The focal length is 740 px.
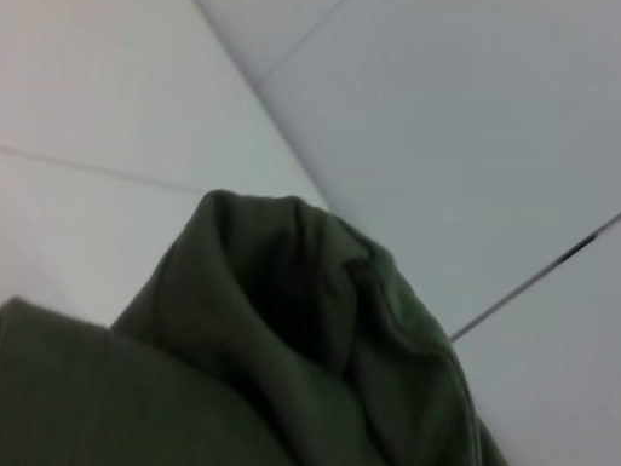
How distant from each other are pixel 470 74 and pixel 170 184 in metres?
0.372

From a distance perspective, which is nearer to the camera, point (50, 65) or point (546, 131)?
point (50, 65)

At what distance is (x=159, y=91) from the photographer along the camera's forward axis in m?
0.664

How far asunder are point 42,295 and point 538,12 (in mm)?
582

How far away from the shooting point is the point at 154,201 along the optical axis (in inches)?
20.57

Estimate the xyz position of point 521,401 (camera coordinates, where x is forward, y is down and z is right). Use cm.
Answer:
(74.0, 16.9, 21.1)

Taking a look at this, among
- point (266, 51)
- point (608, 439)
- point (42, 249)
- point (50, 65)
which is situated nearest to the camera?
point (42, 249)

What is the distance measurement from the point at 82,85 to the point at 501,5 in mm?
439

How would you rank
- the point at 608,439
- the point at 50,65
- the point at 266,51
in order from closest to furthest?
the point at 50,65, the point at 608,439, the point at 266,51

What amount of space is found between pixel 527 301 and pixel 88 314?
1.600ft

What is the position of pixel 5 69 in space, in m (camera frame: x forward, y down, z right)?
(0.483, -0.105, -0.196)

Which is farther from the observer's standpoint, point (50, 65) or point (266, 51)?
point (266, 51)

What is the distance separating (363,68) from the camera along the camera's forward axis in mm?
831

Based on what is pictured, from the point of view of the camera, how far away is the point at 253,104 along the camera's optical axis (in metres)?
0.862

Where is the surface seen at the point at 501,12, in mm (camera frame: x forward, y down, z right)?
(764, -227, 196)

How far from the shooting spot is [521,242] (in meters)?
0.746

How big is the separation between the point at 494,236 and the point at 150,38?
1.310ft

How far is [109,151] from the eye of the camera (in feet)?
1.701

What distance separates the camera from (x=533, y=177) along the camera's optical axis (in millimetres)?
744

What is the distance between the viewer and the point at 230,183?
0.652 m

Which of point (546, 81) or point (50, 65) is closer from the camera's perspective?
point (50, 65)

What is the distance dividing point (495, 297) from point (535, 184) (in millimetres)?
121

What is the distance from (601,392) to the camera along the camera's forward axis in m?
0.709
